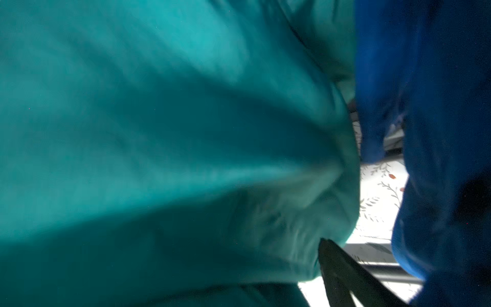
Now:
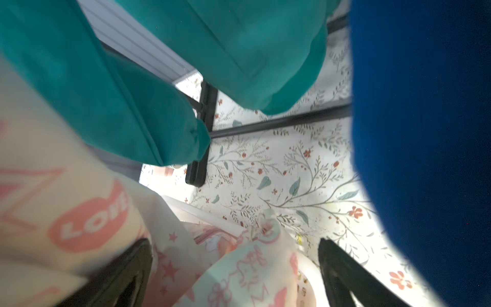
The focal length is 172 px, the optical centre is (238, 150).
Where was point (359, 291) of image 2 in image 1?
on the gripper
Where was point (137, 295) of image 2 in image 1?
on the gripper
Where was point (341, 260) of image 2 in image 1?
on the gripper
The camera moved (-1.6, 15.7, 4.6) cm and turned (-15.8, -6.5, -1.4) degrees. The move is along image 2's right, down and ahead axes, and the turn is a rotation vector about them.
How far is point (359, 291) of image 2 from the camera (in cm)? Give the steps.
Same point in image 1: it moves with the camera, so can't triangulate
Depth ≈ 6.7 cm
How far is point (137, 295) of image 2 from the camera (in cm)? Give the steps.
Same point in image 1: it moves with the camera, so can't triangulate
Depth ≈ 8.3 cm
